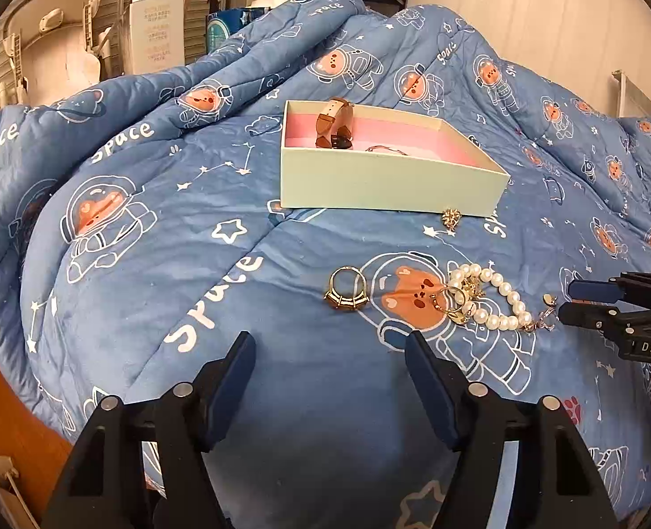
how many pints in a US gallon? 8 pints
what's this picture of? A robot's-eye view of black gripper jaws over a blue space-print quilt with some jewellery and an open pale box on it.
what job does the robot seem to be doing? Probably putting jewellery into the box
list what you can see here A blue quilt, an open pale green box with a pink inside, a pearl bracelet, a gold ring-like piece, a brown band, a small gold charm and black grippers.
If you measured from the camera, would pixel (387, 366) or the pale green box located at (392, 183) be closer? pixel (387, 366)
